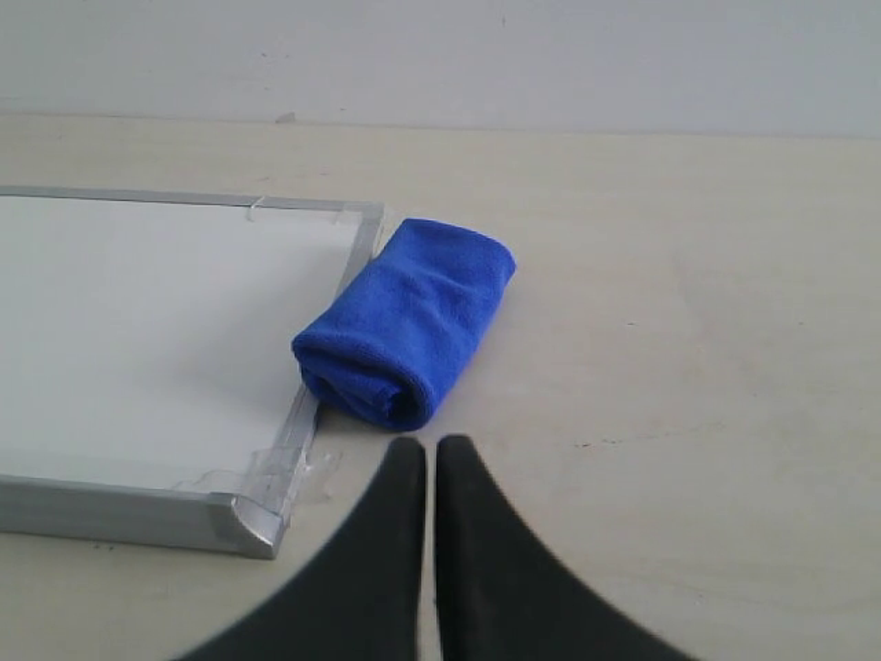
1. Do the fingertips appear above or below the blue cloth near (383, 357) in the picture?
below
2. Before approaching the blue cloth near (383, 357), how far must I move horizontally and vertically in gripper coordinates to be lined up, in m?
0.024m to the left, 0.064m down
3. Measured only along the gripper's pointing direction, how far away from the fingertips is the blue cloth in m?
0.191m
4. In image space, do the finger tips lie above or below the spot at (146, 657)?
above
